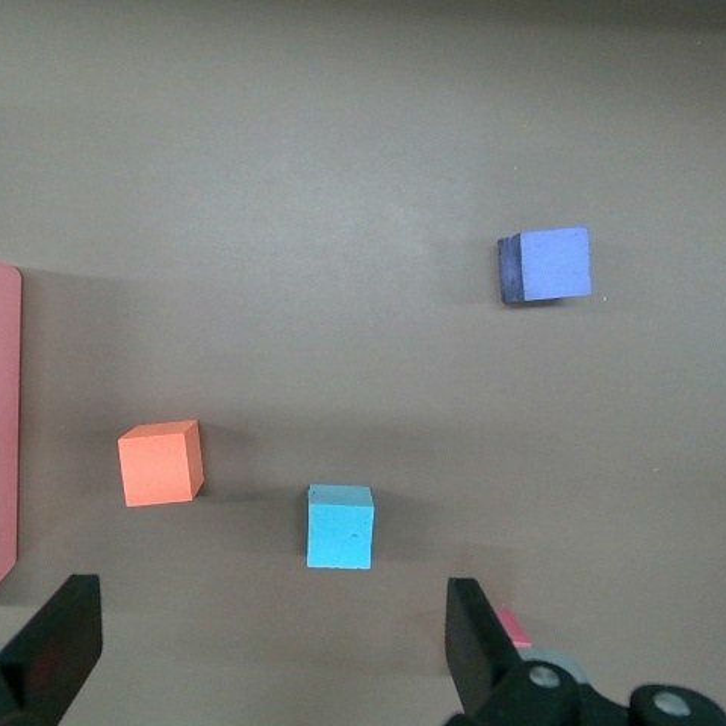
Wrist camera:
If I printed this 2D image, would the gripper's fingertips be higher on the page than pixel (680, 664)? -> Yes.
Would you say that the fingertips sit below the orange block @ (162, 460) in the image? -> Yes.
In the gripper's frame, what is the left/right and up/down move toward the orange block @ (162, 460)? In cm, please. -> Aligning the claw with the orange block @ (162, 460) in the gripper's frame takes 12.3 cm to the left and 4.9 cm down.
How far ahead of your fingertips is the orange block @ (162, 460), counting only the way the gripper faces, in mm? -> About 349 mm.
